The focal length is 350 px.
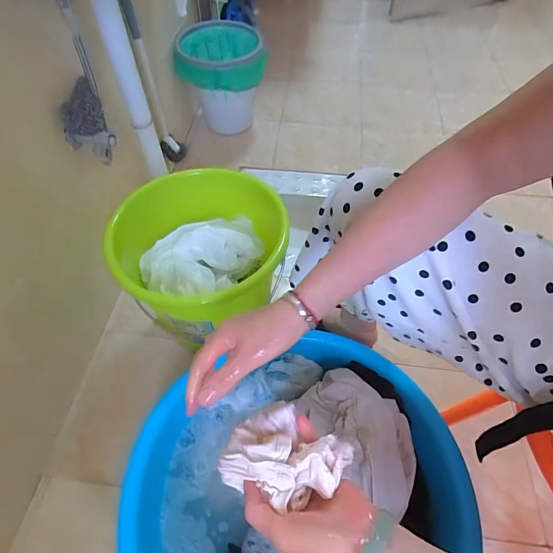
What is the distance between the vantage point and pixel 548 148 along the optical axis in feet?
0.856

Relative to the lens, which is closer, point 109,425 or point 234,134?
point 109,425

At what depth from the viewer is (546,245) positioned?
0.406m

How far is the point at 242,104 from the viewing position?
114.4 cm

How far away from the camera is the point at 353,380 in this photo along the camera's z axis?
0.538 metres

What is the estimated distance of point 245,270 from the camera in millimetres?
763

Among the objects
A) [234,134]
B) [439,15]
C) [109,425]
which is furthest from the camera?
[439,15]

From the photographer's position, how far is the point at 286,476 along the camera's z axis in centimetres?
30.9

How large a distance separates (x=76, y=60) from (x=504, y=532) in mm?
1098

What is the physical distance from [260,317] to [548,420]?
0.345 metres

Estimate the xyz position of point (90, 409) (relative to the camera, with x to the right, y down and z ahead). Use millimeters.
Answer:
(-387, 276, 731)

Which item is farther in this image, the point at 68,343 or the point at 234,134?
the point at 234,134

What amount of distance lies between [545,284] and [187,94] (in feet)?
3.779

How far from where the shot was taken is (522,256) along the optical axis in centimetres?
38.7

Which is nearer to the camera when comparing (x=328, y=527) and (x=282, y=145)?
(x=328, y=527)

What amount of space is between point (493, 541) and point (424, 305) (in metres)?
0.493

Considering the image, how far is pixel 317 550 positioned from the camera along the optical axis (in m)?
0.270

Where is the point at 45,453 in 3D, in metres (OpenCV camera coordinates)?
(-0.489, 0.375, 0.745)

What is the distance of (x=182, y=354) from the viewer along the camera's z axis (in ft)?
2.660

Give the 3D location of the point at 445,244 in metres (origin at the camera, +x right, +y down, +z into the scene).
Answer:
(0.185, -0.035, 0.386)

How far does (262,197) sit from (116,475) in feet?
2.004

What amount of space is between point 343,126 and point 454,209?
3.461 feet

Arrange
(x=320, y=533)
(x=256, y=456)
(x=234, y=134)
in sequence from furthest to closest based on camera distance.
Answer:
(x=234, y=134), (x=256, y=456), (x=320, y=533)
